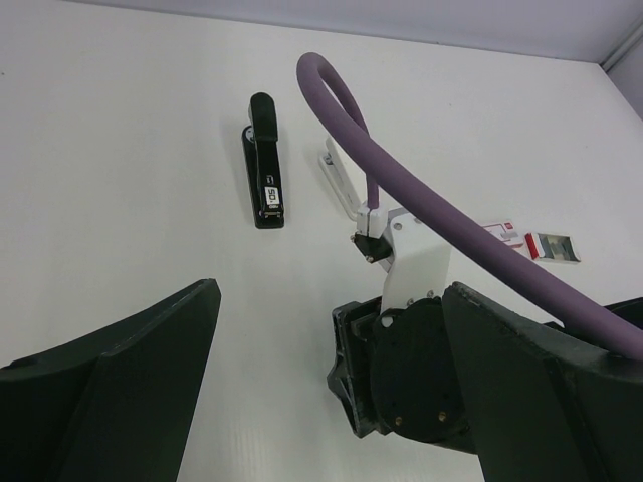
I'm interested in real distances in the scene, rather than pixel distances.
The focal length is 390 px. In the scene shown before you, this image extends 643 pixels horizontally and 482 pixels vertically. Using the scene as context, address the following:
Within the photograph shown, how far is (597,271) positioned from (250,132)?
495mm

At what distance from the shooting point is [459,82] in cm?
67.8

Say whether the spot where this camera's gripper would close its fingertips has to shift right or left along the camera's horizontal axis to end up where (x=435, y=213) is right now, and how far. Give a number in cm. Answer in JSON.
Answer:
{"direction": "right", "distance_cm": 2.4}

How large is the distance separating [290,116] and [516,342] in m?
0.494

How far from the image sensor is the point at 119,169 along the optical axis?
1.411 feet

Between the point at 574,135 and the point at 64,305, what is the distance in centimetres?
78.7

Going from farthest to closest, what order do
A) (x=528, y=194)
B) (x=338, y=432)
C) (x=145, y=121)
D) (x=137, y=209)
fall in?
(x=528, y=194) → (x=145, y=121) → (x=137, y=209) → (x=338, y=432)

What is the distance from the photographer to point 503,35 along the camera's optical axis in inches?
30.79

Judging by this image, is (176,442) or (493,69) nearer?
(176,442)

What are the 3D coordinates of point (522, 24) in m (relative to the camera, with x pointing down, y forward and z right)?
(-0.430, 0.768, 0.388)

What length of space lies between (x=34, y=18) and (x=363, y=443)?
66.1 cm

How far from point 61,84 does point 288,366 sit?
433mm

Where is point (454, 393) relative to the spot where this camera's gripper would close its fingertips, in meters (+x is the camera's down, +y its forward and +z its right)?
(0.057, 0.047, 0.063)

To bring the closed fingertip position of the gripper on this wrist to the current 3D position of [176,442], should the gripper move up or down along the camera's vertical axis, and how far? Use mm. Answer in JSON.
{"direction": "down", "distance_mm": 39}

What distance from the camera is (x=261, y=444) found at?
33.0 centimetres

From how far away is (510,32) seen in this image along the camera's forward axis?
77.9 cm

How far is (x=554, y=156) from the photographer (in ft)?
2.084

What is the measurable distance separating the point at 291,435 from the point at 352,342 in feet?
0.422

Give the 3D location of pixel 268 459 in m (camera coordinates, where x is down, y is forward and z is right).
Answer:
(0.182, 0.325, -0.048)

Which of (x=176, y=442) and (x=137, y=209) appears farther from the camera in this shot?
(x=137, y=209)

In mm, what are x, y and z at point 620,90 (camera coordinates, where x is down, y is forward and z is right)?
(-338, 869, 658)

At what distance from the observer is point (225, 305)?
1.254 feet

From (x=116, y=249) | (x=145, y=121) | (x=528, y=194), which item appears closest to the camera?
(x=116, y=249)

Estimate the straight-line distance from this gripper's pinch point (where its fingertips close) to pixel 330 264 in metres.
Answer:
0.284

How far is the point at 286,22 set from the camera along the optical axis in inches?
26.00

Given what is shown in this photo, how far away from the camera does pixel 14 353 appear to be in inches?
12.59
